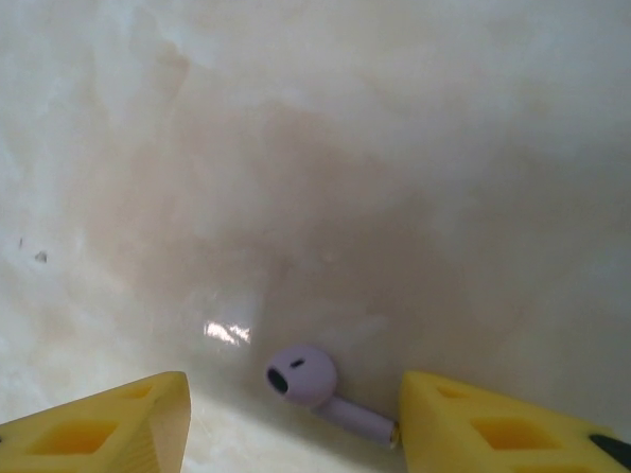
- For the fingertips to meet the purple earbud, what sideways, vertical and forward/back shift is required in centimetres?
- Right by 0.1 cm / up by 0.6 cm / back by 0.0 cm
